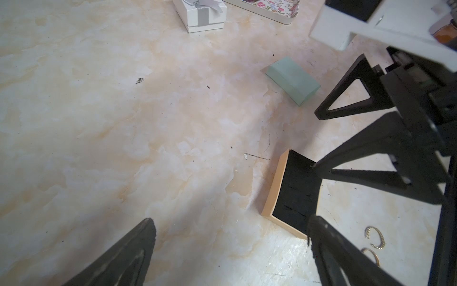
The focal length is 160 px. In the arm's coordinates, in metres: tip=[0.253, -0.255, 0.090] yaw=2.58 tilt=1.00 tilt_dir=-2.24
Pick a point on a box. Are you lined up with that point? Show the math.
Box: pixel (202, 17)
Going straight down, the gripper lands at: (217, 229)
Gap right in the image ≈ -0.042 m
Gap up in the image ≈ 0.307 m
Image right, in the arm's axes = (cos(yaw), sin(yaw)) = (cos(2.58), sin(2.58)) = (-0.846, 0.533)
Image up, in the arm's axes = (-sin(yaw), cos(yaw)) = (-0.533, -0.846)
Move = gap right × image right + gap up × image up = -0.042 × (-0.846, 0.533) + 0.307 × (-0.533, -0.846) = (-0.128, -0.282) m
Goal = tip + move = (0.253, -0.255) + (-0.128, -0.282) = (0.125, -0.537) m
Length of the move = √((-0.128)² + (-0.282)²) = 0.310 m
Lined up (within 0.02 m)? 0.310 ≥ 0.02, so no
